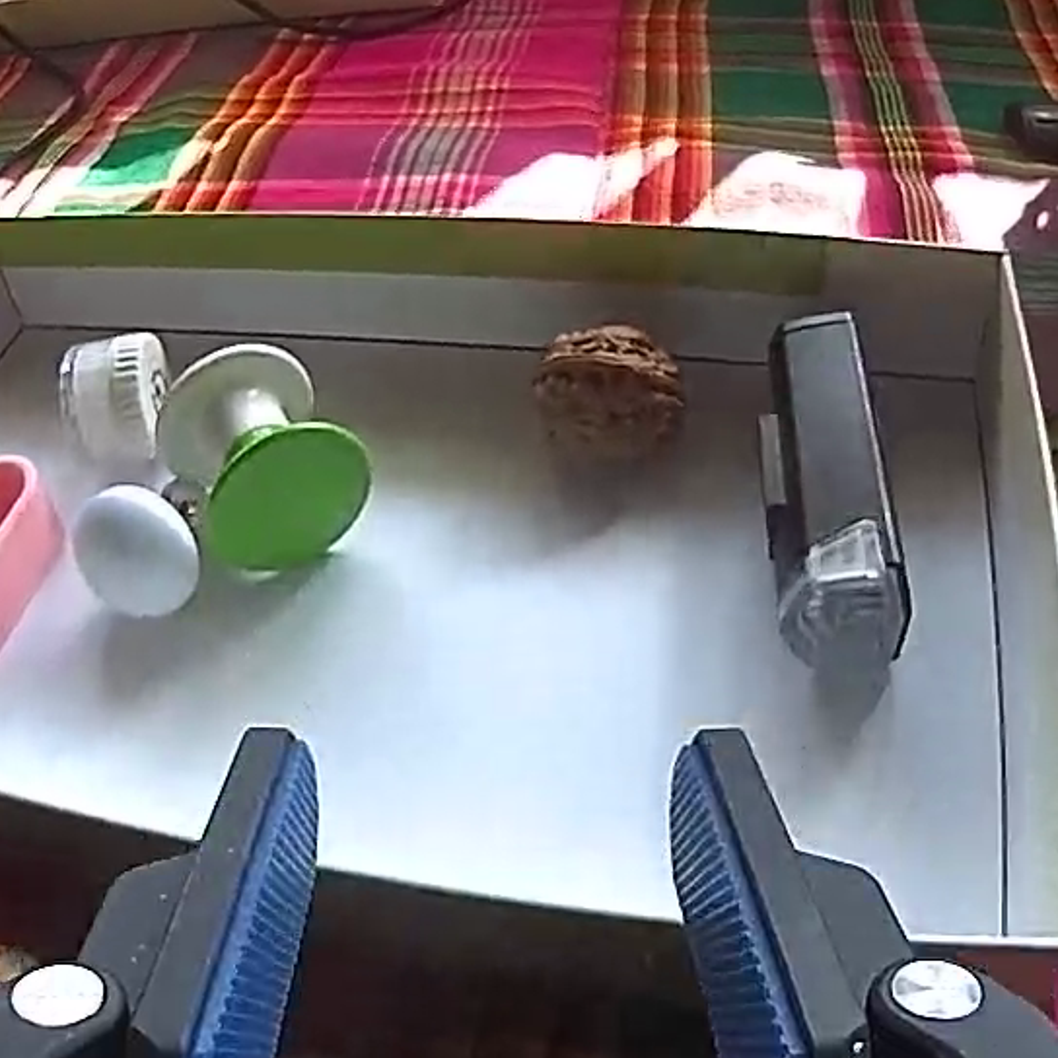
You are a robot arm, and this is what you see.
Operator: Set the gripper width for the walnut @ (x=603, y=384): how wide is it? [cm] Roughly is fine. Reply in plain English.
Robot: The width across the walnut @ (x=603, y=384) works out to 3 centimetres.
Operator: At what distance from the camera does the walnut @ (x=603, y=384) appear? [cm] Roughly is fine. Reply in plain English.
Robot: The distance from the camera to the walnut @ (x=603, y=384) is 23 centimetres.
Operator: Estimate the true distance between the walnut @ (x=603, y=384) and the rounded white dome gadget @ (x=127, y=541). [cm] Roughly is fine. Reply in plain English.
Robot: Between the walnut @ (x=603, y=384) and the rounded white dome gadget @ (x=127, y=541), the distance is 9 centimetres.
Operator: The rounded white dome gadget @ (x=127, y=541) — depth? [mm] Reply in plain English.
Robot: The estimated depth of the rounded white dome gadget @ (x=127, y=541) from the camera is 213 millimetres.
